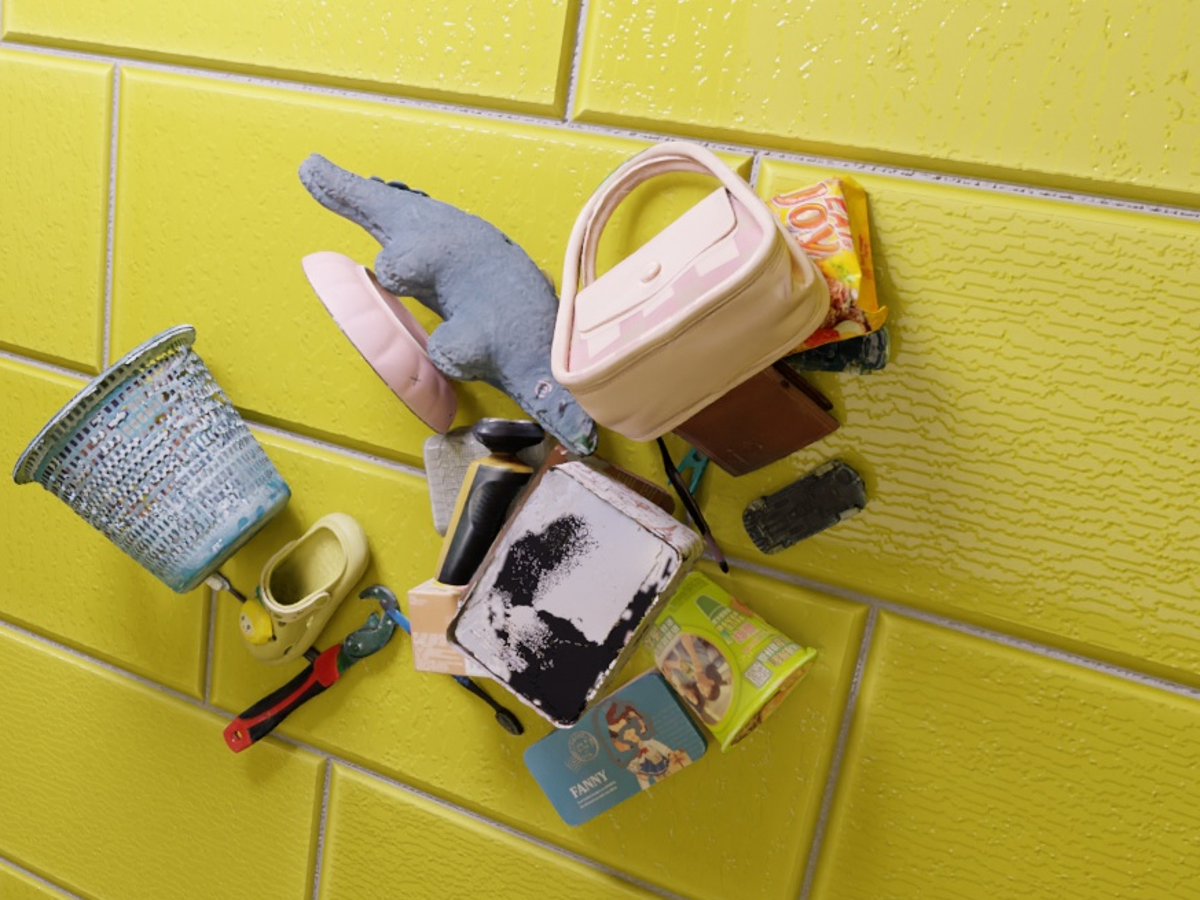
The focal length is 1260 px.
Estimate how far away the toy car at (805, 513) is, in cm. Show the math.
Opposite edges: (748, 535), (861, 478)
Physical span across the line of sight ~ 10.2 cm
Apparent span = sqrt((861 - 748)**2 + (535 - 478)**2) = 127 px
Depth = focal length * physical span / apparent span = 1260 * 10.2 / 127 = 101.2 cm
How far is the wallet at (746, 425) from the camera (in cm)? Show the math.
Opposite edges: (708, 457), (819, 391)
Physical span across the line of sight ~ 10.1 cm
Apparent span = sqrt((819 - 708)**2 + (457 - 391)**2) = 129 px
Depth = focal length * physical span / apparent span = 1260 * 10.1 / 129 = 98.7 cm
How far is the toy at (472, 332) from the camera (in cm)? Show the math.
Opposite edges: (310, 154), (593, 452)
Physical span across the line of sight ~ 34.4 cm
Apparent span = sqrt((593 - 310)**2 + (452 - 154)**2) = 411 px
Depth = focal length * physical span / apparent span = 1260 * 34.4 / 411 = 105.5 cm
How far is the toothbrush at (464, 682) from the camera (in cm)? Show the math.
Opposite edges: (371, 588), (522, 732)
Physical span across the line of sight ~ 20.2 cm
Apparent span = sqrt((522 - 371)**2 + (732 - 588)**2) = 209 px
Depth = focal length * physical span / apparent span = 1260 * 20.2 / 209 = 121.8 cm
